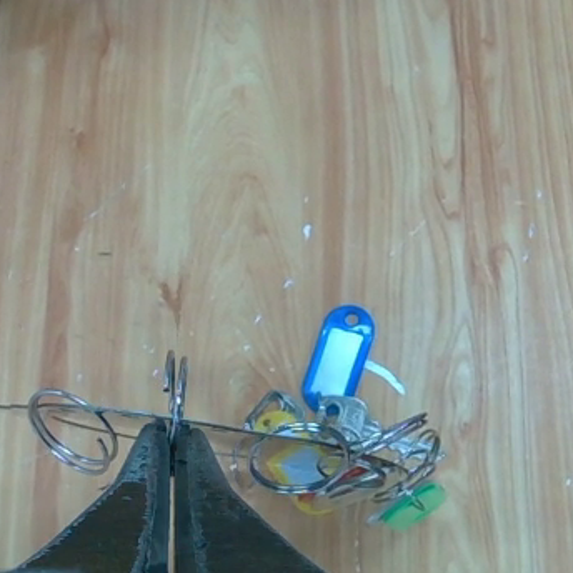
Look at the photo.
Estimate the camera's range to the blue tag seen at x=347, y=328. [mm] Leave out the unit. 301
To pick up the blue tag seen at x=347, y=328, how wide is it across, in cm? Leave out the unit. 2.2
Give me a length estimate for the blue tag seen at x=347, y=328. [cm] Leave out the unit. 4.0
